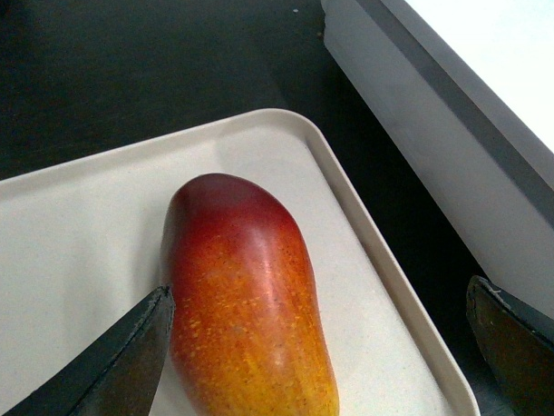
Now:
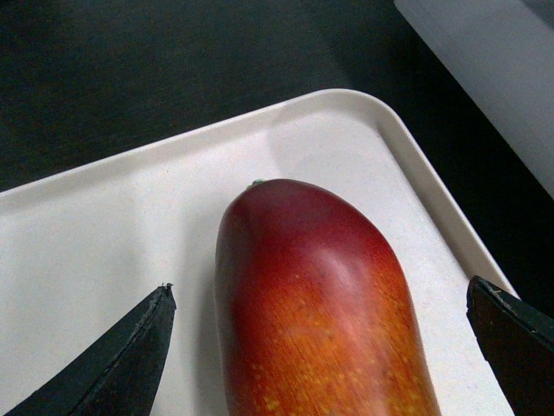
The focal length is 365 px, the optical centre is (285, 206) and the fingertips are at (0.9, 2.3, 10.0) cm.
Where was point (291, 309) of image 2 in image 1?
[212, 258]
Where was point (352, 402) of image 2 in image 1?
[251, 319]
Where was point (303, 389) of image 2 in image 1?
[217, 311]
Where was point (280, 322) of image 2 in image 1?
[204, 267]
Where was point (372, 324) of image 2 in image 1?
[270, 269]
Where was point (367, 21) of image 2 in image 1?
[305, 55]
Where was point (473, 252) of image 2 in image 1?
[370, 233]
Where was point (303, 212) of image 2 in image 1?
[229, 195]
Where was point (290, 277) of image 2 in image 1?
[213, 237]
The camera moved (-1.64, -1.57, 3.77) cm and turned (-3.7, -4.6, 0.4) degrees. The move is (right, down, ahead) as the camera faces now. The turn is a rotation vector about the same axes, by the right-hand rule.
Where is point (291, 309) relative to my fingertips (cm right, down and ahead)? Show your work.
Same point in image 1: (212, 258)
Lens distortion: small
With the camera's turn undone = (212, 258) rotated by (3.7, 4.6, -0.4) degrees = (243, 234)
Parallax in y = 234 - 309 = -75 px
Pixels from centre = 234 - 206 = 28 px
Depth = (focal length * move down - pixels from centre * move ahead) / parallax = (365 * (-1.57) - 28 * 3.77) / (-75) = (-573.05 - 105.56) / (-75) = -678.61 / (-75) = 9.0 cm
Right of the camera = (x - centre x) * depth / focal length = (291 - 285) * 9.0 / 365 = 0.1 cm
Down from the camera = (y - centre y) * depth / focal length = (309 - 206) * 9.0 / 365 = 2.5 cm
Offset = (right, down, depth) - fingertips = (0.1, 2.5, 9.0) - (0.9, 2.3, 10.0) = (-0.8, 0.2, -1.0) cm
Between the fingers? yes
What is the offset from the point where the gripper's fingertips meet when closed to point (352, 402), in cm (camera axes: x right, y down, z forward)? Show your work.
Same point in image 1: (251, 319)
Lens distortion: small
With the camera's turn undone = (251, 319) rotated by (3.7, 4.6, -0.4) degrees = (281, 293)
Parallax in y = 293 - 402 = -109 px
Pixels from centre = 293 - 206 = 87 px
Depth = (focal length * move down - pixels from centre * move ahead) / parallax = (365 * (-1.57) - 87 * 3.77) / (-109) = (-573.05 - 327.99) / (-109) = -901.04 / (-109) = 8.3 cm
Right of the camera = (x - centre x) * depth / focal length = (352 - 285) * 8.3 / 365 = 1.5 cm
Down from the camera = (y - centre y) * depth / focal length = (402 - 206) * 8.3 / 365 = 4.5 cm
Offset = (right, down, depth) - fingertips = (1.5, 4.5, 8.3) - (0.9, 2.3, 10.0) = (0.6, 2.2, -1.7) cm
Between the fingers? maybe
